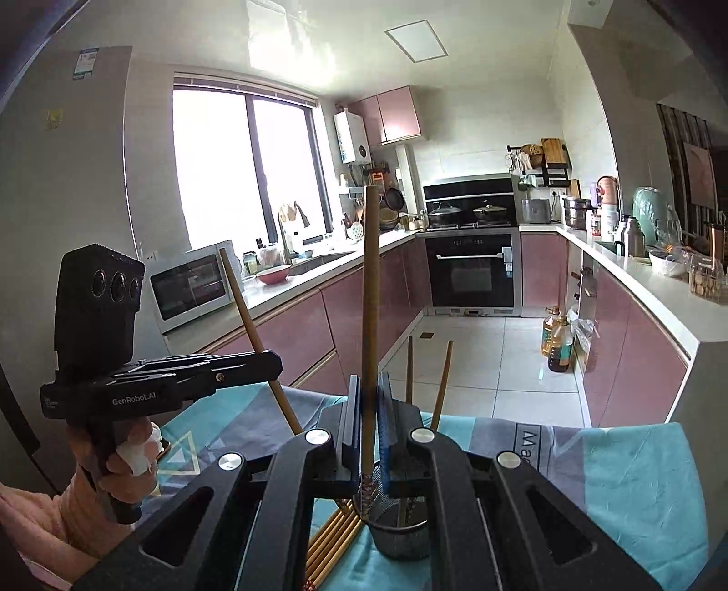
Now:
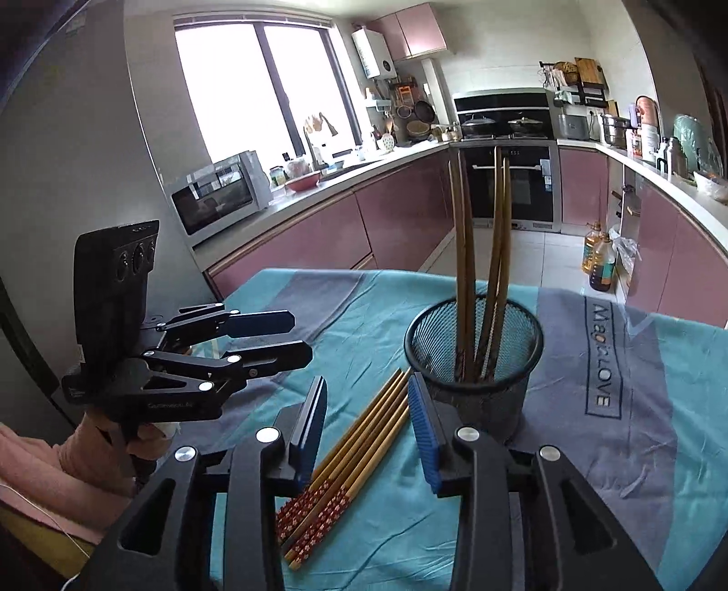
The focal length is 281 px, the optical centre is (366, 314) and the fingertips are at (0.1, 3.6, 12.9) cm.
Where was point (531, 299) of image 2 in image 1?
[466, 432]
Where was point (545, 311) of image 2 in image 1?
[479, 441]
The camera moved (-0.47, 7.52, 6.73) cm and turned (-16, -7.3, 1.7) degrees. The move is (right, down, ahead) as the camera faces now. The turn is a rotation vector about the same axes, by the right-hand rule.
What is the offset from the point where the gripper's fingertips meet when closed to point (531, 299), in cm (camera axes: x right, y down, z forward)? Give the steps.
In image 1: (466, 432)
Lens distortion: too large to triangulate
Estimated depth ≈ 28.6 cm
Right of the camera ≈ 19.3 cm
Down from the camera ≈ -1.8 cm
From the fingertips = (right, down, depth) − fingertips = (19.3, -1.8, 28.6) − (0.1, 3.6, 12.9) = (19.2, -5.4, 15.7) cm
If I closed now, would that point be between the fingertips? no
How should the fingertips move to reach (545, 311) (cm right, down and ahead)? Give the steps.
In image 1: (479, 441)
Lens distortion: too large to triangulate
Estimated depth ≈ 26.6 cm
Right of the camera ≈ 20.0 cm
Down from the camera ≈ -0.4 cm
From the fingertips = (right, down, depth) − fingertips = (20.0, -0.4, 26.6) − (0.1, 3.6, 12.9) = (19.9, -4.0, 13.7) cm
If I closed now, would that point be between the fingertips? no
